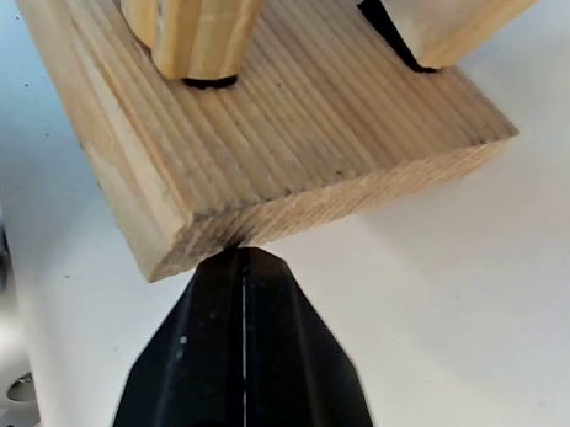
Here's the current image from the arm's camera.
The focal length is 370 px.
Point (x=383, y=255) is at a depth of 14.2 cm.
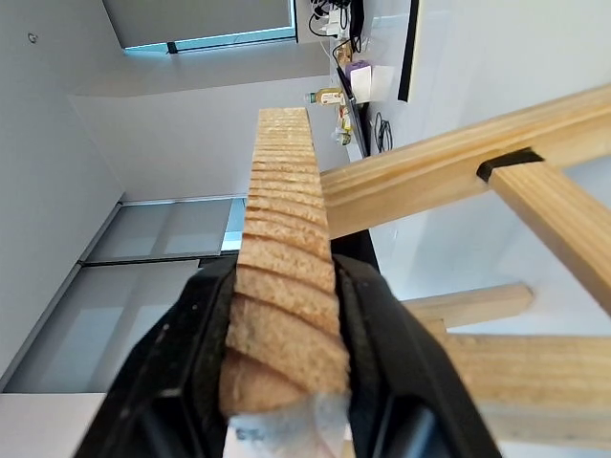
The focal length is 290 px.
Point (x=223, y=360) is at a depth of 6.3 cm.
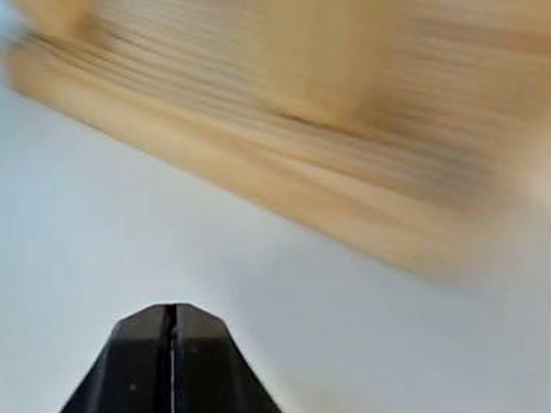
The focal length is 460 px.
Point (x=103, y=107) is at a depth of 19.9 cm.
